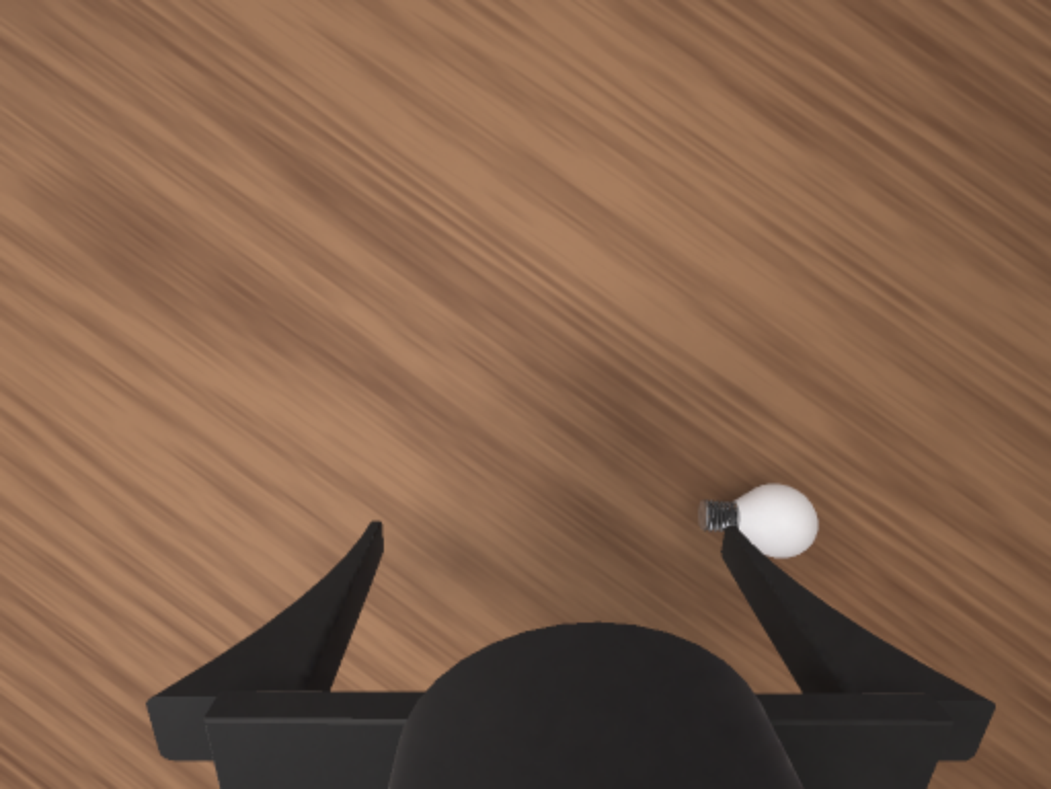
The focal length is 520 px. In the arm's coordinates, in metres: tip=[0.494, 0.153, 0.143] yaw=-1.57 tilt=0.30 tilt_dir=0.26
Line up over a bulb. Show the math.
Bulb: at (766, 518)
Spot straight below the gripper: (553, 488)
Offset right in the picture ~ 0.076 m
Offset up in the picture ~ -0.003 m
Picture right, in the arm's axes = (cos(yaw), sin(yaw)) = (cos(-1.57), sin(-1.57)) = (0.001, -1.000)
Picture up, in the arm's axes = (-sin(yaw), cos(yaw)) = (1.000, 0.001)
Move = offset right * picture right + offset up * picture up = 0.076 * (0.001, -1.000) + (-0.003) * (1.000, 0.001) = (-0.003, -0.076) m
New position = tip + move = (0.494, 0.153) + (-0.003, -0.076) = (0.491, 0.077) m
Distance to move = sqrt((-0.003)**2 + (-0.076)**2) = 0.076 m
Lined up already (within 0.02 m)? 0.076 >= 0.02, so no
